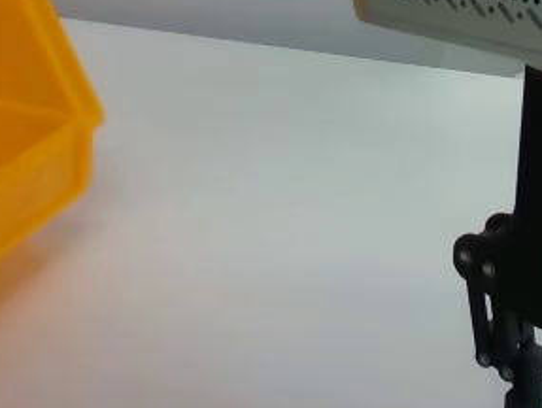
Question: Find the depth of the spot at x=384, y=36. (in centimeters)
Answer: Close to 88 cm.

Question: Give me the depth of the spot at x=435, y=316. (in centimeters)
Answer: About 52 cm from the camera.

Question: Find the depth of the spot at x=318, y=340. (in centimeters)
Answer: It's 49 cm away.

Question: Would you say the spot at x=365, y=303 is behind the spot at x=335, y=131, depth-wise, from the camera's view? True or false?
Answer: False

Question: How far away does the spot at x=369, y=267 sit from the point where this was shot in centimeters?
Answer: 56 cm or so.

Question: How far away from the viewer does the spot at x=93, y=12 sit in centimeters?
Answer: 90 cm from the camera.

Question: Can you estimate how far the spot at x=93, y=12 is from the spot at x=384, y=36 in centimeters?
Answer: Around 23 cm, point to point.

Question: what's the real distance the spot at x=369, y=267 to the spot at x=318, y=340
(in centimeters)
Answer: It's about 7 cm.

